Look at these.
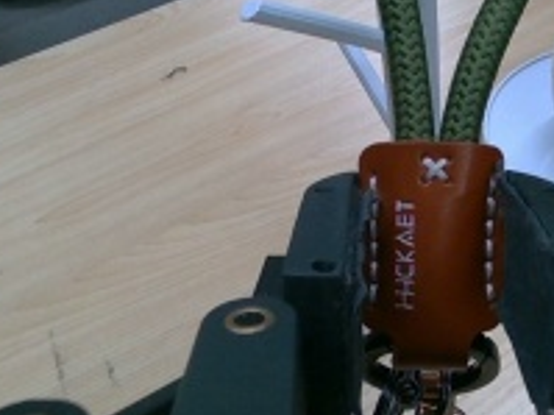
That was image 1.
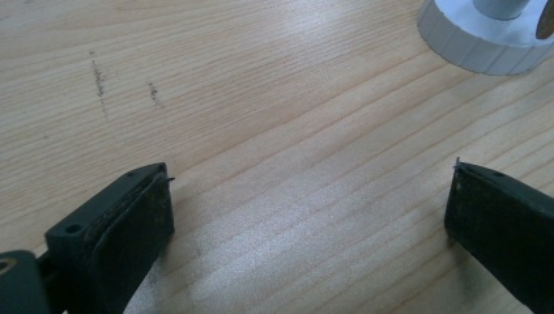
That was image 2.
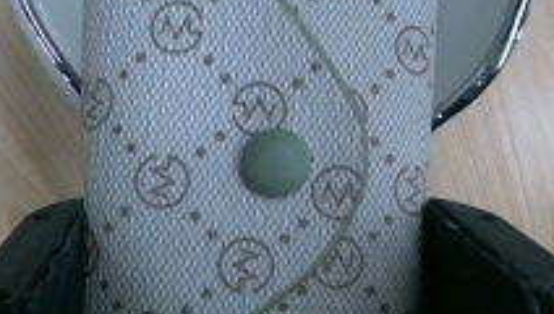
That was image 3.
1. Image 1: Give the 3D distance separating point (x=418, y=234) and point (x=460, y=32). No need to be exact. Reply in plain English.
Best guess: 37 cm.
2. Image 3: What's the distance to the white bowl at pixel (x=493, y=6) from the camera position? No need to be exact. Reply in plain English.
It's about 15 cm away.
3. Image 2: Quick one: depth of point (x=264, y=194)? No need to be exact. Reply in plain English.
Estimated at 10 cm.
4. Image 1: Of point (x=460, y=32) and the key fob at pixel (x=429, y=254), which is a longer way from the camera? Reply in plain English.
Farther: point (x=460, y=32)
